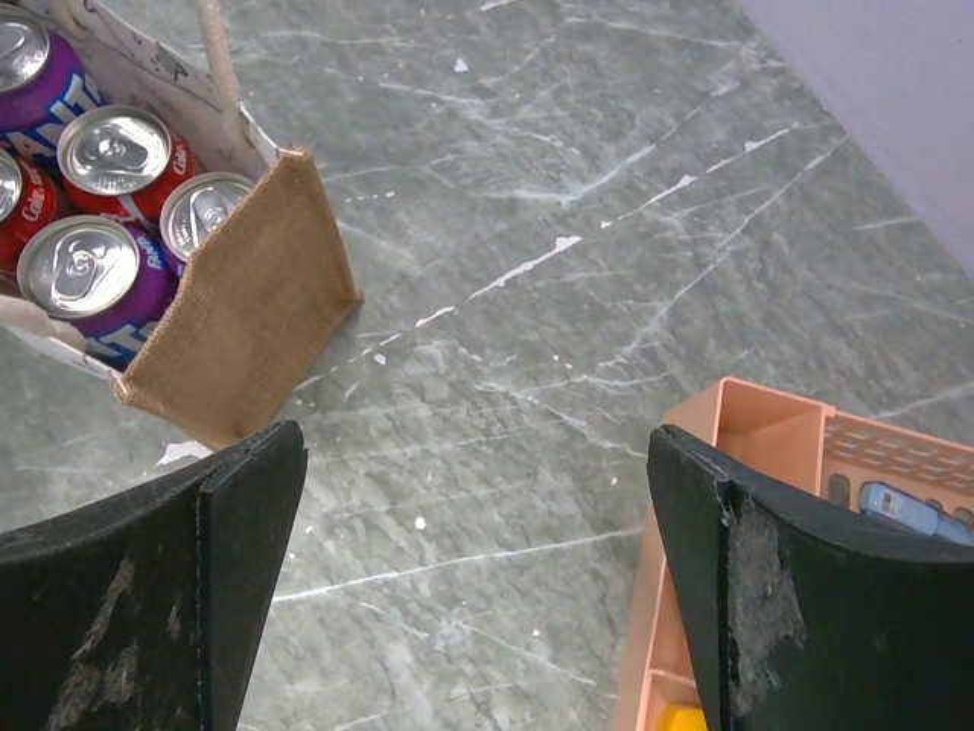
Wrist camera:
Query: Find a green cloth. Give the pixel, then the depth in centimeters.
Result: I can't tell, because I don't see any green cloth.
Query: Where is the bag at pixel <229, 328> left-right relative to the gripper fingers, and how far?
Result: 13.5 centimeters left
